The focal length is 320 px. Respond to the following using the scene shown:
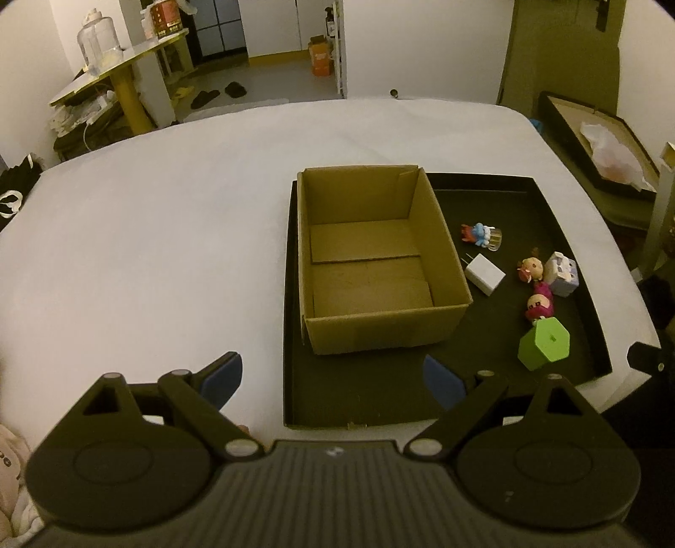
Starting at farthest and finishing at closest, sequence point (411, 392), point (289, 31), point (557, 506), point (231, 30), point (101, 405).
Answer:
point (231, 30) > point (289, 31) > point (411, 392) > point (101, 405) > point (557, 506)

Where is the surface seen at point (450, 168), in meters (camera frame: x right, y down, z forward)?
(0.211, -0.206, 0.518)

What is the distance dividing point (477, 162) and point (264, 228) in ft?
1.366

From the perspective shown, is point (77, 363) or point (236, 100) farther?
point (236, 100)

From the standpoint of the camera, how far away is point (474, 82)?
55.15 inches

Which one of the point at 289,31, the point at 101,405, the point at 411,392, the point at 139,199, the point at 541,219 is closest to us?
the point at 101,405

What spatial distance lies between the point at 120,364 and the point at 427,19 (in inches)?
70.44

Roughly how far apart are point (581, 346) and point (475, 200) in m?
0.277

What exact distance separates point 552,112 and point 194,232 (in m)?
0.904

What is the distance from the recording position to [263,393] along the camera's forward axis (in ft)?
1.034

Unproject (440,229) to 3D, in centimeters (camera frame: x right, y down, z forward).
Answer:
(11.1, -5.4, 31.3)

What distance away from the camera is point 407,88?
147.2 centimetres

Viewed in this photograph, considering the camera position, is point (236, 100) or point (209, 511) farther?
point (236, 100)

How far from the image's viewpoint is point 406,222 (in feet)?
1.370

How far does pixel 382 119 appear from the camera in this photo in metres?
0.626

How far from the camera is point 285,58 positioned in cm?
219.8

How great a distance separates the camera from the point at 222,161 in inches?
22.40

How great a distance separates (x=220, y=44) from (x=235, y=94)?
1373mm

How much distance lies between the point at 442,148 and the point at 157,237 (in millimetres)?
553

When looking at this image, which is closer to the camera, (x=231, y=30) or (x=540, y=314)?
(x=540, y=314)

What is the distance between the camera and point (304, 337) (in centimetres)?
34.4

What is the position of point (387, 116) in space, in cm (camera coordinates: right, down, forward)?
(12.1, -37.4, 63.6)

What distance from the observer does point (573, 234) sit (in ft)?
1.361
